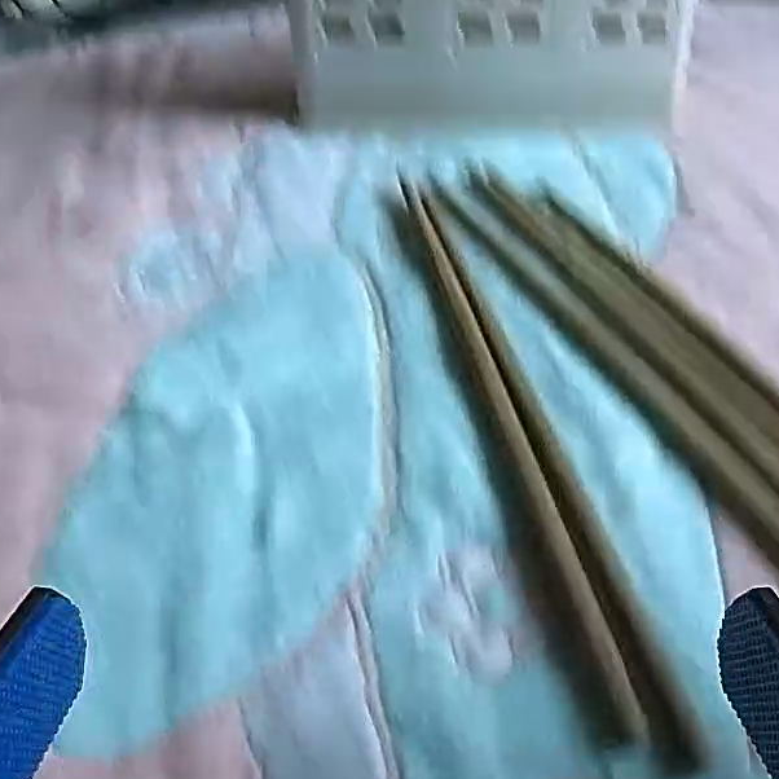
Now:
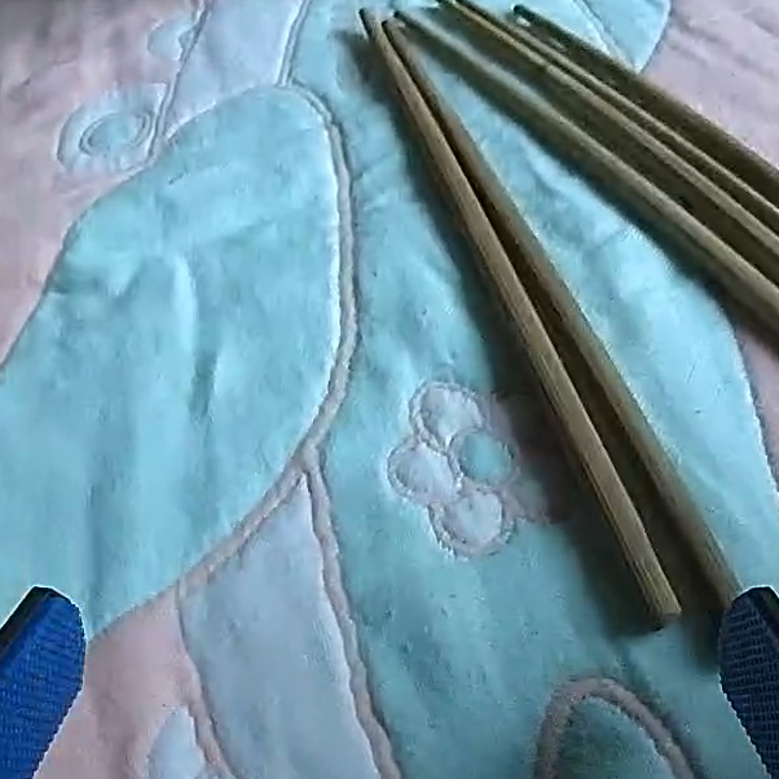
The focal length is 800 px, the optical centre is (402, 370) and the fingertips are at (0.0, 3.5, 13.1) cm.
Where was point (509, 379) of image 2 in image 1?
[519, 537]
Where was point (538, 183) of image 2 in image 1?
[554, 369]
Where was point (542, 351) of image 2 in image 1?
[547, 511]
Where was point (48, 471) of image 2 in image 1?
[123, 588]
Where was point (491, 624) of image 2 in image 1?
[499, 736]
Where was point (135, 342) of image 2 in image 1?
[201, 481]
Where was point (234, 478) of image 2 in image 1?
[291, 611]
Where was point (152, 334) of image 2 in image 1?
[215, 475]
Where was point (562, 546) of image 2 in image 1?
[557, 676]
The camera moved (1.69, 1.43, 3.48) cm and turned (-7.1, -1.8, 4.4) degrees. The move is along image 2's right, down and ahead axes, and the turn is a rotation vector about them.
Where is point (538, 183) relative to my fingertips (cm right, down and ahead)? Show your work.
Match in image 1: (554, 369)
Lens distortion: too large to triangulate
Estimated depth ≈ 20.7 cm
Right of the camera ≈ 3.6 cm
Down from the camera ≈ -5.0 cm
From the fingertips = (right, down, depth) - fingertips = (3.6, -5.0, 20.7) - (0.0, 3.5, 13.1) = (3.6, -8.5, 7.6) cm
Between the fingers? no
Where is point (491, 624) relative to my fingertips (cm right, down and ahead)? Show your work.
Match in image 1: (499, 736)
Lens distortion: too large to triangulate
Estimated depth ≈ 13.7 cm
Right of the camera ≈ 1.6 cm
Down from the camera ≈ 4.5 cm
From the fingertips = (right, down, depth) - fingertips = (1.6, 4.5, 13.7) - (0.0, 3.5, 13.1) = (1.6, 1.0, 0.6) cm
Between the fingers? maybe
